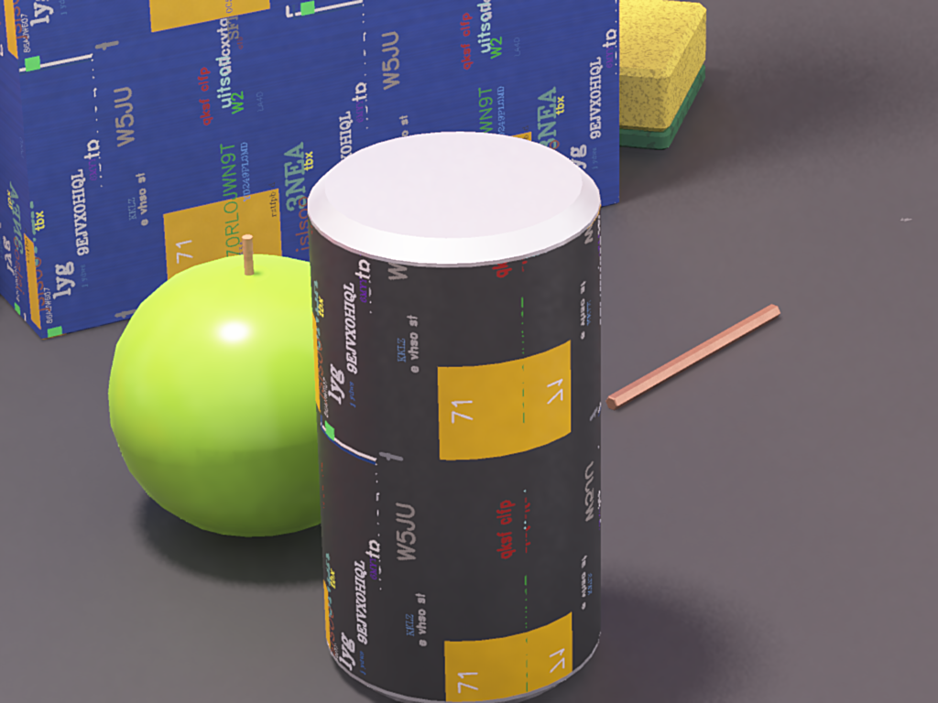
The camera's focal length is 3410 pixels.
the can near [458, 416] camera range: 30 inches
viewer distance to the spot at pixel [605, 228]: 41 inches
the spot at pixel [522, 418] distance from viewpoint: 30 inches
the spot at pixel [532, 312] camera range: 30 inches
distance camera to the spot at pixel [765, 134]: 43 inches
